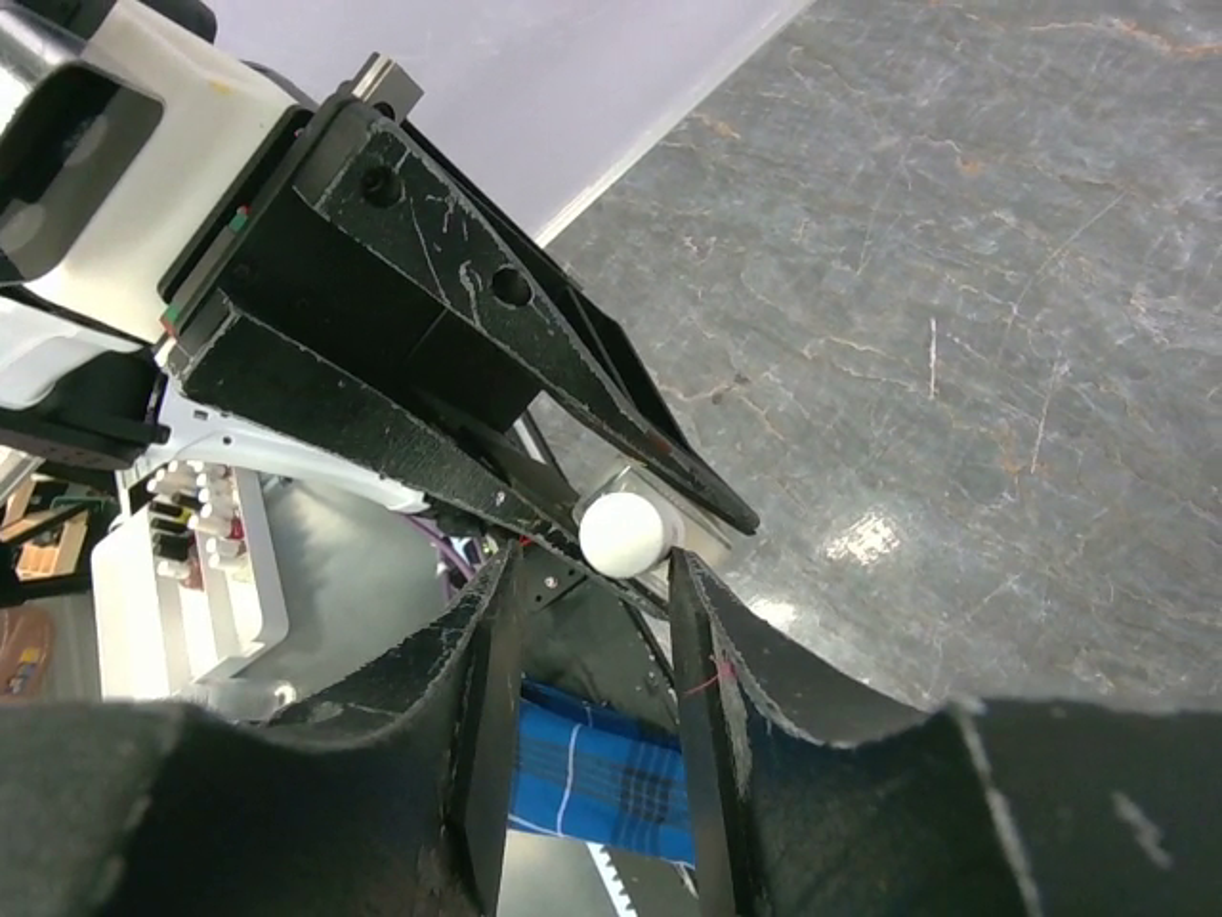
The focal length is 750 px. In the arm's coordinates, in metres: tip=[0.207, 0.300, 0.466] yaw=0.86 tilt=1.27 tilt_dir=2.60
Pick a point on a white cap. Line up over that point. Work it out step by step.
White cap: at (631, 533)
Going straight down, the gripper lands at: (656, 587)
Gap right in the image ~ 0.009 m (measured parallel to the ground, though from here the point appears left of the landing spot)
Gap up in the image ~ 0.004 m
Image right, in the arm's axes = (cos(yaw), sin(yaw)) = (cos(0.86), sin(0.86)) = (0.652, 0.758)
Image up, in the arm's axes = (-sin(yaw), cos(yaw)) = (-0.758, 0.652)
Move = gap right * image right + gap up * image up = 0.009 * (0.652, 0.758) + 0.004 * (-0.758, 0.652) = (0.003, 0.009) m
New position = tip + move = (0.207, 0.300) + (0.003, 0.009) = (0.210, 0.309) m
Length of the move = sqrt(0.003**2 + 0.009**2) = 0.009 m
Lined up already (within 0.02 m)? 0.009 < 0.02, so yes
